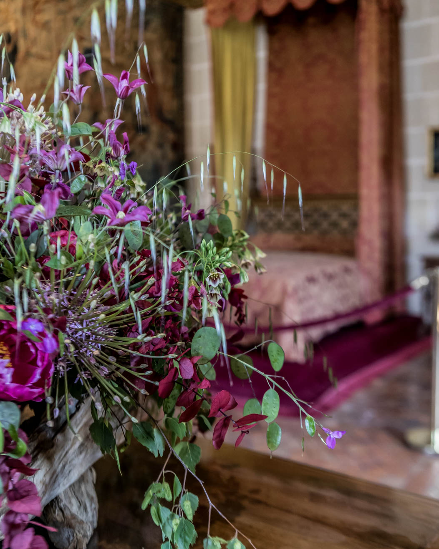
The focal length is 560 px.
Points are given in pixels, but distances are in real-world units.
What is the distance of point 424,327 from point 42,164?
5077 millimetres

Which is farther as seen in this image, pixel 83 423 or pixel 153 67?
pixel 153 67

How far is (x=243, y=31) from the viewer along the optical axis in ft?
20.3

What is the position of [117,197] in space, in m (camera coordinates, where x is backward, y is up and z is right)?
(-0.90, 0.12, -0.16)

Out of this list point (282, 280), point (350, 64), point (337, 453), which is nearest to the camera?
point (337, 453)

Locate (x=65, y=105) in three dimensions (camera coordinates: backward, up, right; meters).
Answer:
(-0.72, 0.22, -0.20)

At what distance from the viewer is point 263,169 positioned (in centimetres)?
73

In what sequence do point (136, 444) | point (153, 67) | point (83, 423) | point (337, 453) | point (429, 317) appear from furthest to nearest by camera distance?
point (153, 67), point (429, 317), point (337, 453), point (136, 444), point (83, 423)

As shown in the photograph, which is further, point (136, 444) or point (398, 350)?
point (398, 350)

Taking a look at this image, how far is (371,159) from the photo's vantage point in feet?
17.6

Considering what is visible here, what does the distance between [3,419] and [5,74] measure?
3.65 metres

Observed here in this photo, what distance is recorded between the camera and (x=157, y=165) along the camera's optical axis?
759 centimetres

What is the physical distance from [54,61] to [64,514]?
5814 millimetres

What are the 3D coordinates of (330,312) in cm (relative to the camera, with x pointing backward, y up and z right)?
(-474, -32, 94)

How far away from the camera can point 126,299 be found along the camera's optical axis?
777mm

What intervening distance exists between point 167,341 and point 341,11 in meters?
6.21

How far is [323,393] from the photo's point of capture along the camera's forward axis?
3804 millimetres

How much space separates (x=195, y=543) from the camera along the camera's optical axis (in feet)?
3.28

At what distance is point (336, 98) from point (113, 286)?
240 inches

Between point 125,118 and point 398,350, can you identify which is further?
point 125,118

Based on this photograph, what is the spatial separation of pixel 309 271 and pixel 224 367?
1182mm

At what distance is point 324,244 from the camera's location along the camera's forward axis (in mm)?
6471

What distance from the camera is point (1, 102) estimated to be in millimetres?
792
